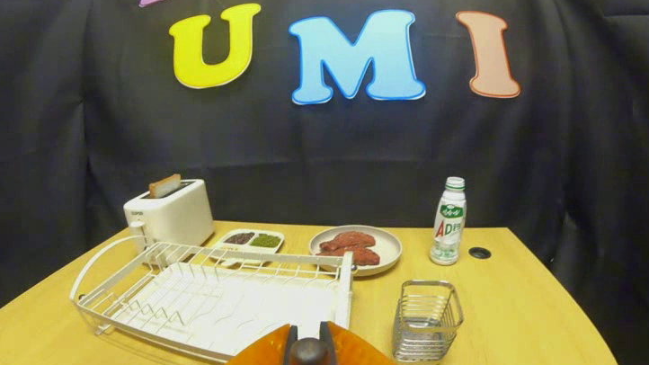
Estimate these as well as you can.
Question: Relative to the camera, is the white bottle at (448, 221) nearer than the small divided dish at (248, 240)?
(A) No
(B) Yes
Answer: (B)

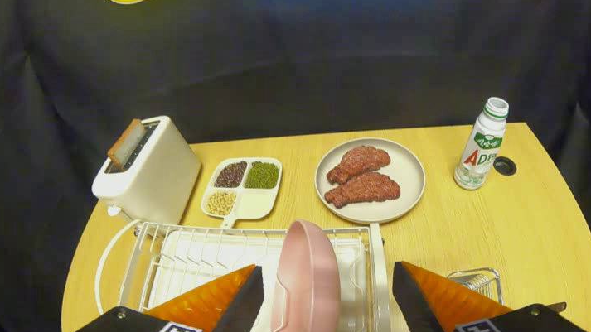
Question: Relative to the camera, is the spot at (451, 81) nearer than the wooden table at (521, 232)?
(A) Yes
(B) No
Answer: (B)

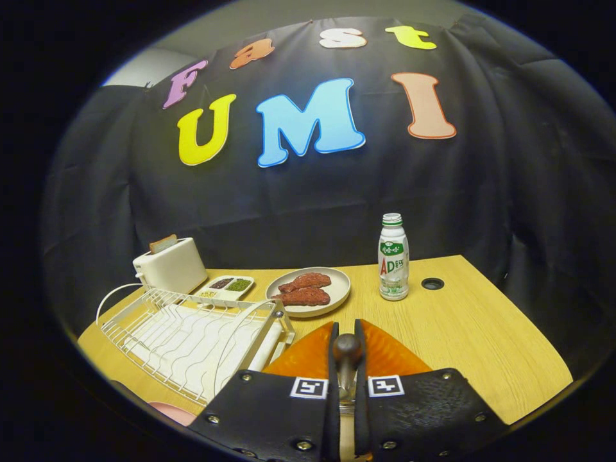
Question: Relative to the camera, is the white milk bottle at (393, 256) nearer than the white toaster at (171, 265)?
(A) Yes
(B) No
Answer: (A)

